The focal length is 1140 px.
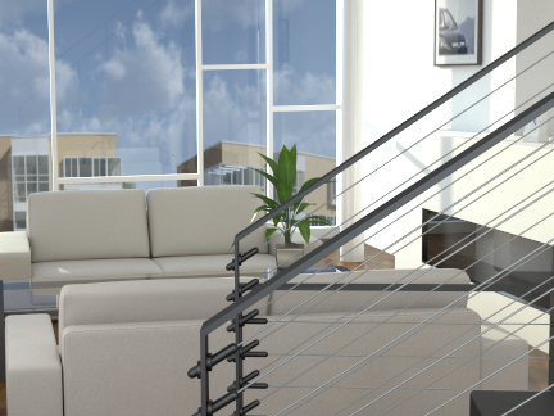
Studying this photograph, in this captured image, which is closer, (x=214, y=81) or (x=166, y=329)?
(x=166, y=329)

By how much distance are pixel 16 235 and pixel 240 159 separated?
2406 mm

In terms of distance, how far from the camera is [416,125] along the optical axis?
274 inches

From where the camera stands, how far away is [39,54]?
7506 mm

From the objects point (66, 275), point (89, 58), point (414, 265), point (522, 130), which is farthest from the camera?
point (89, 58)

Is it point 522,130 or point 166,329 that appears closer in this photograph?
point 166,329

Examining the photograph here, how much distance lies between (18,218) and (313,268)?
3.05m

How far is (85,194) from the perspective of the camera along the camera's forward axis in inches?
236

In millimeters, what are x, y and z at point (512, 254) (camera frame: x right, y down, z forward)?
(1032, 208, 5187)

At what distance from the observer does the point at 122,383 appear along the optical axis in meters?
3.31

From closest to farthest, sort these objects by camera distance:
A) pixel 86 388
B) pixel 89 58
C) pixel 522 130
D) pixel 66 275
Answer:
pixel 86 388 < pixel 66 275 < pixel 522 130 < pixel 89 58

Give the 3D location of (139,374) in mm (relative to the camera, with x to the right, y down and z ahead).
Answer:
(-404, 488, 3315)

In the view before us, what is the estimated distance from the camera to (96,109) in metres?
7.65

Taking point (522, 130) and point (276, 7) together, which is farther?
point (276, 7)

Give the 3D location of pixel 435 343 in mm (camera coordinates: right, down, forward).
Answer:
(477, 412, 3538)

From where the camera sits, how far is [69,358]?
326 centimetres

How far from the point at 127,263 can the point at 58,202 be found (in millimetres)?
571

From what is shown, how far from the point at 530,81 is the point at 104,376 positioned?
3.19 m

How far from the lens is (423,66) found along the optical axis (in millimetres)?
6811

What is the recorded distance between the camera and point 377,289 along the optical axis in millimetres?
2541

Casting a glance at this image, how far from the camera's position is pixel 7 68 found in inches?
294

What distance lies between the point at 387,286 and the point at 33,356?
1.29 m

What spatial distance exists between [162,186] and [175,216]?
1.83m
